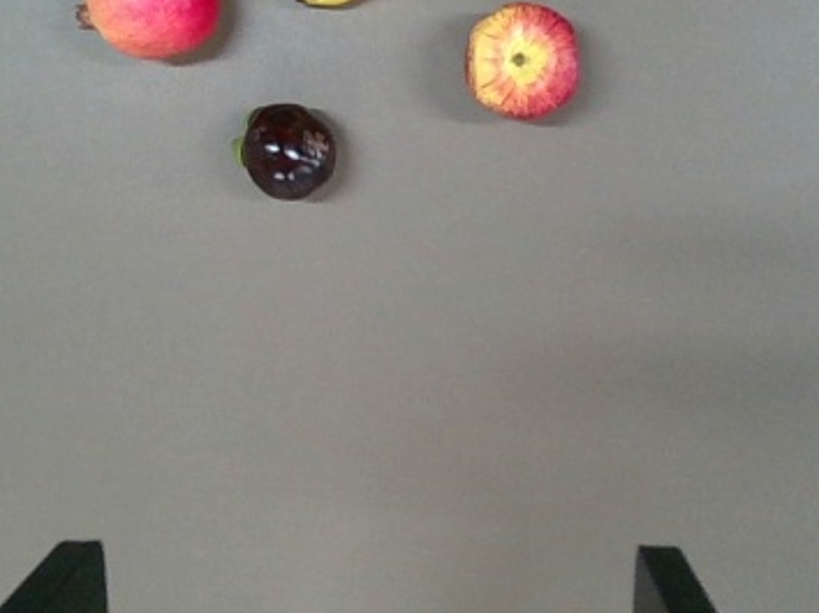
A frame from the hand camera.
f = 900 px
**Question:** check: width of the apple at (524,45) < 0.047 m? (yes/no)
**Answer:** no

